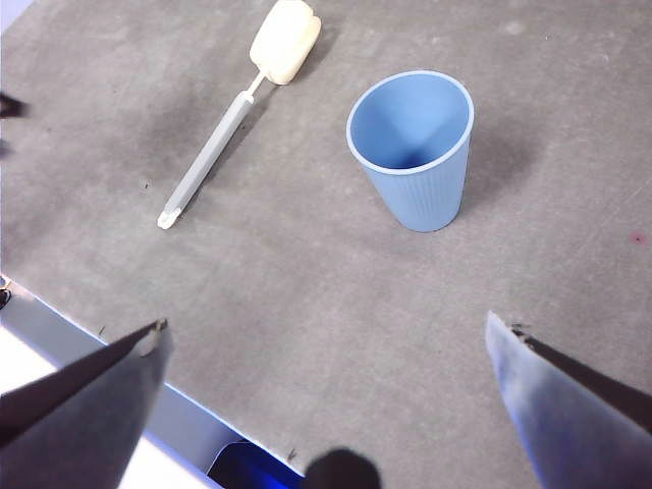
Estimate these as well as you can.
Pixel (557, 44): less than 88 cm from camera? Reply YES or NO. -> YES
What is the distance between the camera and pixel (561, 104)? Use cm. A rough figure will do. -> 39 cm or so.
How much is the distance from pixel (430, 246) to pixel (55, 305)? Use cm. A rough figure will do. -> Approximately 37 cm.
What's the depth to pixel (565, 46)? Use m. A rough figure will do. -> Depth: 0.42 m.
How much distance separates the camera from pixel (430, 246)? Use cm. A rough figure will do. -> Estimated at 37 cm.
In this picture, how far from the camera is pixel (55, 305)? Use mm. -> It's roughly 457 mm from the lens.
